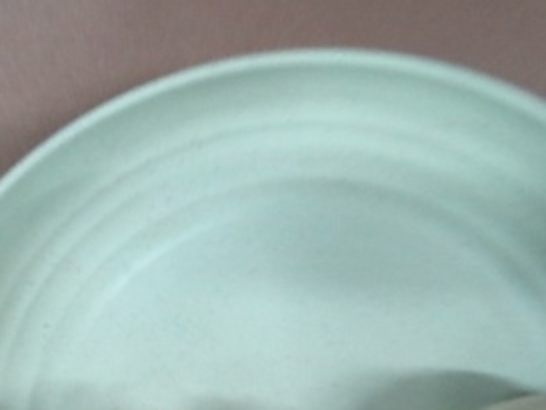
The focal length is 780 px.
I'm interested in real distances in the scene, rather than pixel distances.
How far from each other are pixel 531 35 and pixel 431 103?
0.038 m

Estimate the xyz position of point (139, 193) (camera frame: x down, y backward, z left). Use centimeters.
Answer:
(-0.3, -20.3, 3.5)

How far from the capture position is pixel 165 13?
0.208 m

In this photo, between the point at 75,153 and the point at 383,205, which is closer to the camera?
the point at 75,153

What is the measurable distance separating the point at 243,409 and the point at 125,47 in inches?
4.14

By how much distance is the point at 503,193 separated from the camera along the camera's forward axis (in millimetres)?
206

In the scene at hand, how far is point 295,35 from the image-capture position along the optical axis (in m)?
0.210

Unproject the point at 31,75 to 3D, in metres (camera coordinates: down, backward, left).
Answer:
(-0.035, -0.209, 0.065)

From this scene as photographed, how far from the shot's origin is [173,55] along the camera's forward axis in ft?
0.687

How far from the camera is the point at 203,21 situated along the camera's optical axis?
209 mm

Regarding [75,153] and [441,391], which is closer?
[75,153]

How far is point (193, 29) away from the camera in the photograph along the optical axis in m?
0.209

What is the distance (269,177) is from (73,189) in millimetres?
51

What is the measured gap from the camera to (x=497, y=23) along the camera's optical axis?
0.211 m

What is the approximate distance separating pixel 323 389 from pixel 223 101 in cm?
8.5

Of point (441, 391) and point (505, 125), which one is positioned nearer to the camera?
point (505, 125)

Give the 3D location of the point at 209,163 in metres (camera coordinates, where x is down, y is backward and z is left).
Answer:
(-0.011, -0.202, 0.017)

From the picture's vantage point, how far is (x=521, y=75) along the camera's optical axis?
0.697ft

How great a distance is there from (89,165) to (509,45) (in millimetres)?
114

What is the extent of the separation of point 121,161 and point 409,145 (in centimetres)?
7.3

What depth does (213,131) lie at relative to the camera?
198mm
